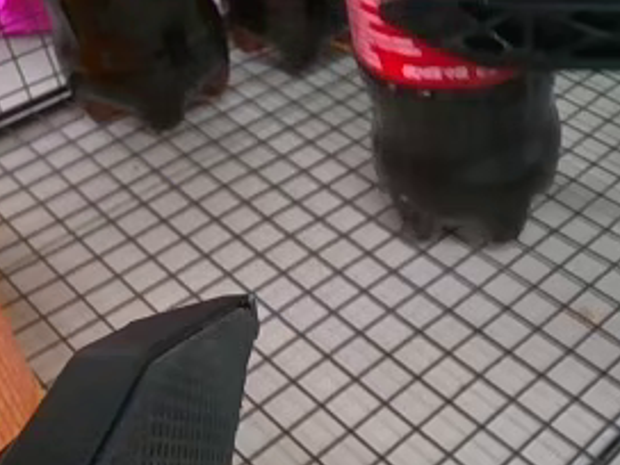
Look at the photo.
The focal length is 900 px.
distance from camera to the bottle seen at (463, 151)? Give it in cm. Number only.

26.3

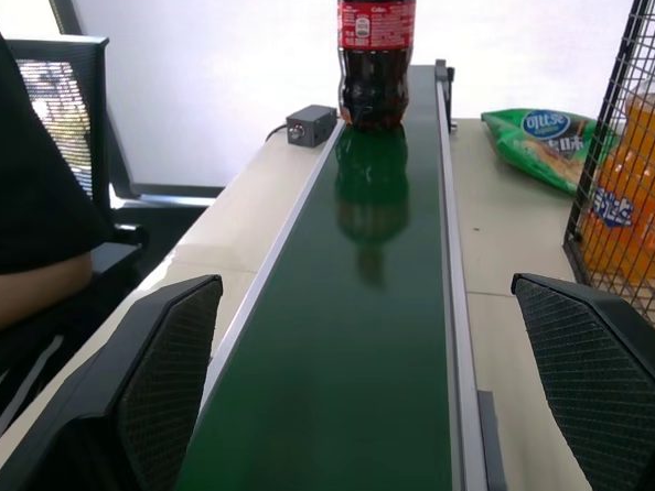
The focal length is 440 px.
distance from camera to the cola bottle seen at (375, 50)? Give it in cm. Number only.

32.9

